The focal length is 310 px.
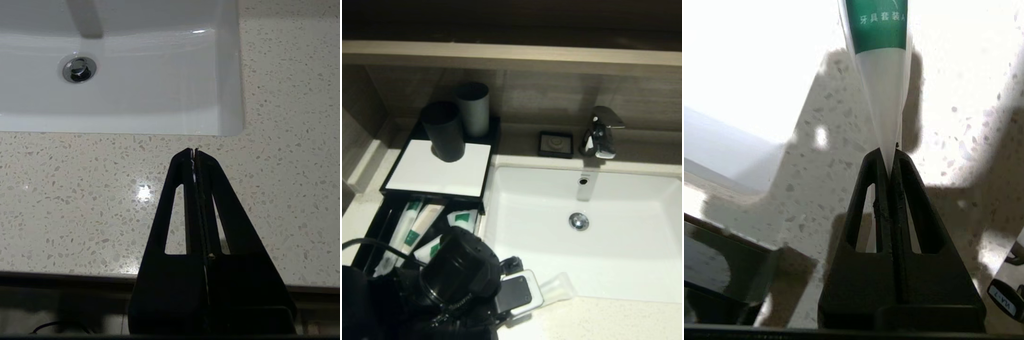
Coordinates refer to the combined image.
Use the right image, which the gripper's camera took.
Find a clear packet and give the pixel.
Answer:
(884, 71)

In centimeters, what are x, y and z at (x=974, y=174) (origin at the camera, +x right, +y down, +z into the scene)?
(6.0, 0.2, 15.1)

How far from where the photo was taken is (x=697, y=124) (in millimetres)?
146

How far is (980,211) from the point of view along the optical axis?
0.155 m

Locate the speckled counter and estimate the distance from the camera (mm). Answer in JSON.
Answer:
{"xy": [823, 155], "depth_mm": 149}

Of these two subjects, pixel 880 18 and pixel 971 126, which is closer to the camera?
pixel 880 18

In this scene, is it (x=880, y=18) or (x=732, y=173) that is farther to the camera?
(x=732, y=173)

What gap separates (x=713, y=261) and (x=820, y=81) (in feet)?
0.303

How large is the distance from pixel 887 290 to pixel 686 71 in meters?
0.130

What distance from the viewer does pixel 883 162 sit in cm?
11.9

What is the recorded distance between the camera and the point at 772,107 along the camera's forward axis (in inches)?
5.68

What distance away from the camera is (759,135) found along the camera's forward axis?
0.483ft

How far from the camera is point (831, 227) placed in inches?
6.22

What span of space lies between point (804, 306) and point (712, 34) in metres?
0.142

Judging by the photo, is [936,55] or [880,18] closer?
[880,18]

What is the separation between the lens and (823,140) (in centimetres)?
14.8

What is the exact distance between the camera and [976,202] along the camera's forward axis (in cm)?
15.4

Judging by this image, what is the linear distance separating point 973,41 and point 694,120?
133 mm

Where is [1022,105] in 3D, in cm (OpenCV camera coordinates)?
(8.0, -3.1, 14.3)
